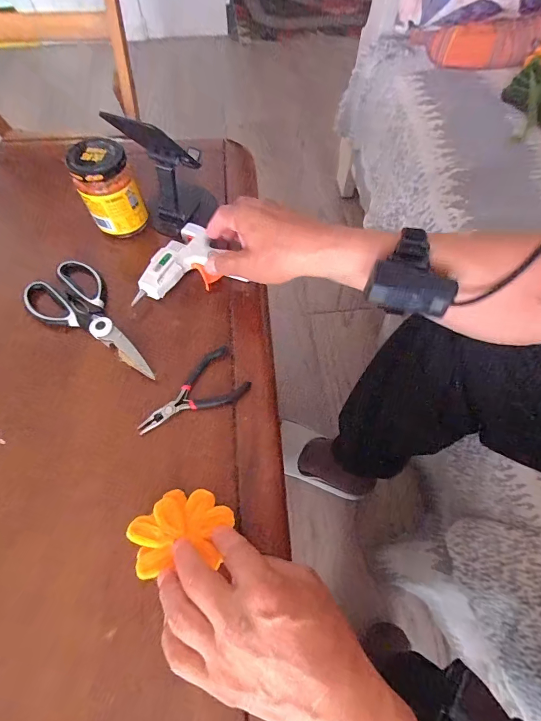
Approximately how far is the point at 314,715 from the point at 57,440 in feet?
1.08

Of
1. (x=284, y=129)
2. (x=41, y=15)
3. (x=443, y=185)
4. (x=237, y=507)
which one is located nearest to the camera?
(x=237, y=507)

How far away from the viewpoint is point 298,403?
95.9 cm

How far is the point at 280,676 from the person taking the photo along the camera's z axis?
0.23 meters

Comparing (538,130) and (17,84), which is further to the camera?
(17,84)

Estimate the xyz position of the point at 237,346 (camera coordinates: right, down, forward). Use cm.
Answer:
(-3.7, -1.7, 42.3)

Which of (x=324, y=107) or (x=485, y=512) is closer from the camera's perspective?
(x=485, y=512)

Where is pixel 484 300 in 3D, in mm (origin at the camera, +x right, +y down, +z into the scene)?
(176, -49, 305)

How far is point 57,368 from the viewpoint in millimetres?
420

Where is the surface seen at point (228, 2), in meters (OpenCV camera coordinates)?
(-0.137, -1.172, 1.212)

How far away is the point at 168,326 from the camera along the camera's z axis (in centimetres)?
42.6

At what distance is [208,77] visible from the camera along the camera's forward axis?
51.21 inches

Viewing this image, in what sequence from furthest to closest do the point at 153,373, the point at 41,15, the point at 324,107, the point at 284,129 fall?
the point at 284,129
the point at 324,107
the point at 41,15
the point at 153,373

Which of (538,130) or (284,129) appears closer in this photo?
(538,130)

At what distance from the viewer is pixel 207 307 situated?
0.44 meters

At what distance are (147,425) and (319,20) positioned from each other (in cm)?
159.8

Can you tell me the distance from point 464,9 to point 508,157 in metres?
0.25

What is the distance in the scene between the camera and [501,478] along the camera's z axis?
45.7cm

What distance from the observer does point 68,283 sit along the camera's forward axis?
1.438 feet

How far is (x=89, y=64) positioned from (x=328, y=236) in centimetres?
131.9

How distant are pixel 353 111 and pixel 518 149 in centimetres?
32.6

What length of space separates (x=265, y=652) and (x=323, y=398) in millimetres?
729

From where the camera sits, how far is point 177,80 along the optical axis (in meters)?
1.31
